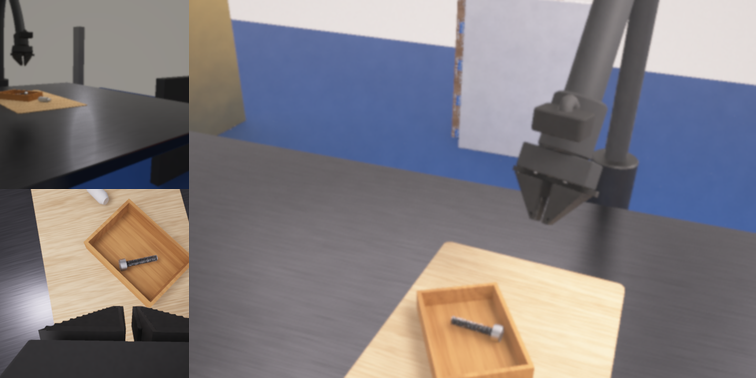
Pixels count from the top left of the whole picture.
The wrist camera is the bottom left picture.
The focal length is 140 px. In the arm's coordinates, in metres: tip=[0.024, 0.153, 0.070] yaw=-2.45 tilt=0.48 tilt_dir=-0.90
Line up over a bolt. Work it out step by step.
Bolt: pixel (136, 262)
Spot straight below the gripper: (119, 310)
Gap right in the picture ≈ 0.023 m
Gap up in the picture ≈ 0.075 m
Picture right, in the arm's axes = (cos(yaw), sin(yaw)) = (cos(-2.45), sin(-2.45)) = (-0.770, -0.638)
Picture up, in the arm's axes = (-sin(yaw), cos(yaw)) = (0.638, -0.770)
Move = gap right · picture right + gap up · picture up = 0.023 · (-0.770, -0.638) + 0.075 · (0.638, -0.770) = (0.030, -0.072) m
Target = tip + move = (0.024, 0.153) + (0.030, -0.072) = (0.054, 0.081) m
Length of the move = √(0.030² + (-0.072)²) = 0.078 m
Already lined up (within 0.02 m)? 0.078 ≥ 0.02, so no
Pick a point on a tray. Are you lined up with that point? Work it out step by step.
Tray: pixel (139, 242)
Spot straight below the gripper: (119, 310)
Gap right in the picture ≈ 0.031 m
Gap up in the picture ≈ 0.113 m
Picture right, in the arm's axes = (cos(yaw), sin(yaw)) = (cos(-2.45), sin(-2.45)) = (-0.770, -0.638)
Picture up, in the arm's axes = (-sin(yaw), cos(yaw)) = (0.638, -0.770)
Move = gap right · picture right + gap up · picture up = 0.031 · (-0.770, -0.638) + 0.113 · (0.638, -0.770) = (0.048, -0.107) m
Target = tip + move = (0.024, 0.153) + (0.048, -0.107) = (0.072, 0.046) m
Length of the move = √(0.048² + (-0.107)²) = 0.117 m
Lined up (within 0.02 m)? 0.117 ≥ 0.02, so no
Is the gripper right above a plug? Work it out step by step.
Plug: pixel (99, 195)
Spot straight below the gripper: (119, 310)
Gap right in the picture ≈ -0.035 m
Gap up in the picture ≈ 0.183 m
Picture right, in the arm's axes = (cos(yaw), sin(yaw)) = (cos(-2.45), sin(-2.45)) = (-0.770, -0.638)
Picture up, in the arm's axes = (-sin(yaw), cos(yaw)) = (0.638, -0.770)
Move = gap right · picture right + gap up · picture up = -0.035 · (-0.770, -0.638) + 0.183 · (0.638, -0.770) = (0.144, -0.119) m
Target = tip + move = (0.024, 0.153) + (0.144, -0.119) = (0.168, 0.034) m
Length of the move = √(0.144² + (-0.119)²) = 0.187 m
Lined up (within 0.02 m)? 0.187 ≥ 0.02, so no
